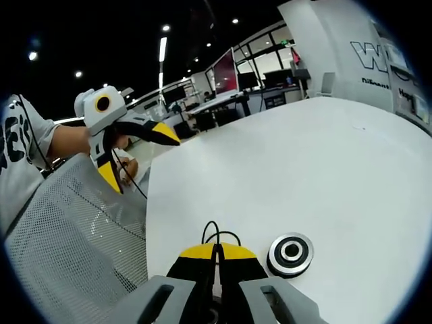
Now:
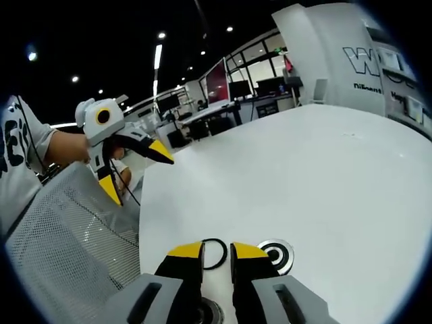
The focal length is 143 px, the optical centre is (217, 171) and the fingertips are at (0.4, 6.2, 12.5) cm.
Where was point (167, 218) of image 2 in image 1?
[176, 211]
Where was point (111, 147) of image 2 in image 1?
[113, 136]
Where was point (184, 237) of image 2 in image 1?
[194, 231]
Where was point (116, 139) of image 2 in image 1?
[118, 126]
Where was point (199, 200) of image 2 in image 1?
[209, 191]
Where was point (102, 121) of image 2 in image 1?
[101, 109]
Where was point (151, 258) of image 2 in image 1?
[157, 252]
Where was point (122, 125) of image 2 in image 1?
[124, 112]
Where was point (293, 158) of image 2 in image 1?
[305, 149]
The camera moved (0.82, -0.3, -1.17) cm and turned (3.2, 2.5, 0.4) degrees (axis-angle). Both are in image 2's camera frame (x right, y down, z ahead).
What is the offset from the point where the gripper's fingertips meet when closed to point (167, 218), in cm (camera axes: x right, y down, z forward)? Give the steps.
Same point in image 1: (176, 211)
Lens distortion: small
Corrected for the turn = (176, 211) rotated by (-3.2, -2.5, -0.4) degrees = (169, 221)
Disparity in y = 221 - 218 = 3 px, too small to triangulate
Depth ≈ 22.7 cm
Right of the camera ≈ -8.5 cm
Down from the camera ≈ 8.0 cm
Offset = (right, down, depth) - fingertips = (-8.5, 8.0, 22.7) - (0.4, 6.2, 12.5) = (-8.9, 1.8, 10.2) cm
Between the fingers? no
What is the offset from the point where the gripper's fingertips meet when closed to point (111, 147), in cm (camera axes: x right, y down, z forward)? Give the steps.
Same point in image 1: (113, 136)
Lens distortion: too large to triangulate
Depth ≈ 21.9 cm
Right of the camera ≈ -20.4 cm
Down from the camera ≈ -4.7 cm
Offset = (right, down, depth) - fingertips = (-20.4, -4.7, 21.9) - (0.4, 6.2, 12.5) = (-20.8, -10.9, 9.4) cm
Between the fingers? no
